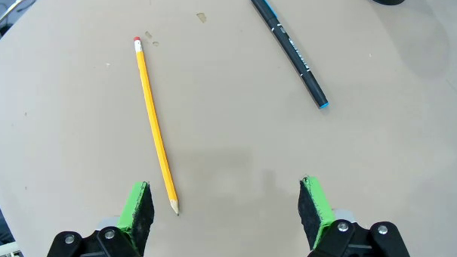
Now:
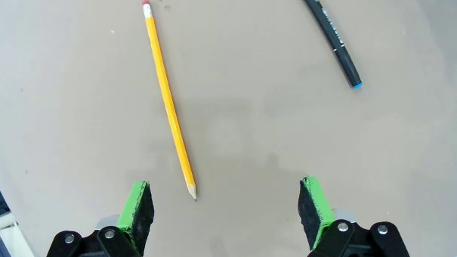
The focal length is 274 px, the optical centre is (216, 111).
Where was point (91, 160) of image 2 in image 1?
[84, 179]
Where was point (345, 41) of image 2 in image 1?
[311, 66]
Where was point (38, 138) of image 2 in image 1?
[38, 159]
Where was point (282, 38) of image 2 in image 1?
[255, 68]
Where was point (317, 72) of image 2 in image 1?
[287, 96]
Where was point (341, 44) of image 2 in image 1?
[307, 69]
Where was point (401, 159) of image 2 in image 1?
[375, 173]
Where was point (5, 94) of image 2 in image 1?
[10, 118]
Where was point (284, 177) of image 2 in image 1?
[260, 193]
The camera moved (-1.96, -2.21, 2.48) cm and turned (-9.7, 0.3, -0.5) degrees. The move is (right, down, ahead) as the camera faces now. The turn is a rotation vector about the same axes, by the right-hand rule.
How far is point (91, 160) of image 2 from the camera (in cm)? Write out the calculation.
Match in image 1: (84, 179)
Lens distortion: too large to triangulate
Estimated depth ≈ 24.8 cm
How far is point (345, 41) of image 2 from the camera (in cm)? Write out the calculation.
Match in image 1: (311, 66)
Lens distortion: too large to triangulate
Estimated depth ≈ 20.9 cm
